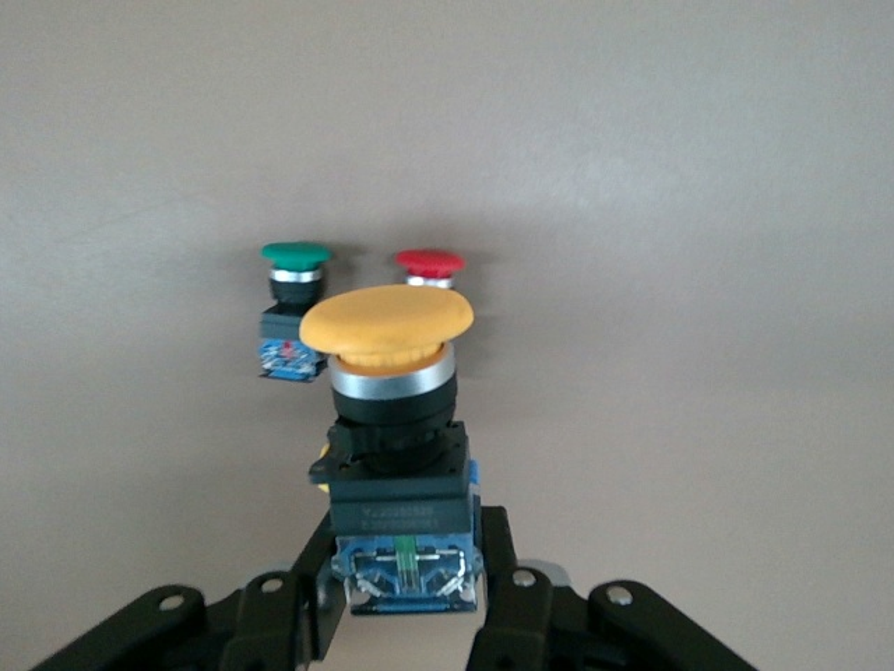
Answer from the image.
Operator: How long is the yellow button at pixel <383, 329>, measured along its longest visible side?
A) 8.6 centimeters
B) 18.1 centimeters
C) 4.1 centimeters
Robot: C
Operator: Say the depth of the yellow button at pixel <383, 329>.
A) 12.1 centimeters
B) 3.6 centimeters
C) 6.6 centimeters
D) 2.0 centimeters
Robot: A
